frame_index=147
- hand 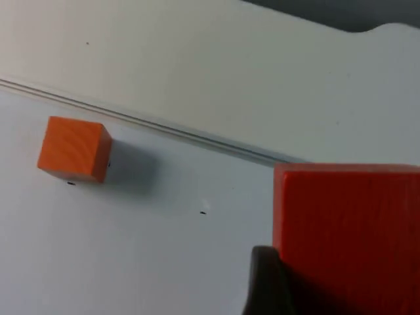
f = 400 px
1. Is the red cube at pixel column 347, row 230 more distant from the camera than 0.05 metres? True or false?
True
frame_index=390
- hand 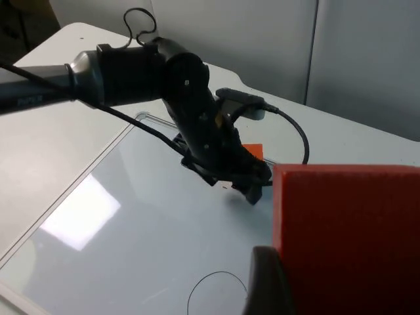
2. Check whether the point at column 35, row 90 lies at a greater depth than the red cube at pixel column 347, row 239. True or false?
True
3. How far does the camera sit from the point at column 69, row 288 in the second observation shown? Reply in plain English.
The point at column 69, row 288 in the second observation shown sits about 0.570 metres away.
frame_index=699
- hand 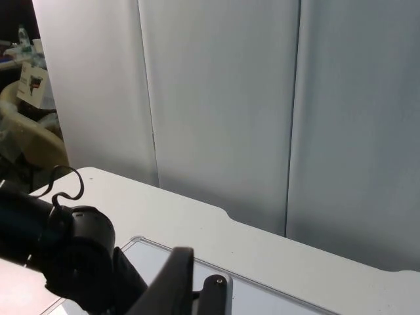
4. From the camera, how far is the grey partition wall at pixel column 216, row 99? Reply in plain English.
Its depth is about 0.887 metres.
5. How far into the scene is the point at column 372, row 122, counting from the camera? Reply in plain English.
Depth: 0.710 metres.
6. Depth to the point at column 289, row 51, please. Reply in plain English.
About 0.741 metres.
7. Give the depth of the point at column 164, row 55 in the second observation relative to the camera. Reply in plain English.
It's 0.404 metres away.
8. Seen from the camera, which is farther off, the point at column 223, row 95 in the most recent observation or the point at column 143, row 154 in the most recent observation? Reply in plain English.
The point at column 143, row 154 in the most recent observation, I'd say.
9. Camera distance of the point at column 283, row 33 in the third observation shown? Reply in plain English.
0.734 metres.
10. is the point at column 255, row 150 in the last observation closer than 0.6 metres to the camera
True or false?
False
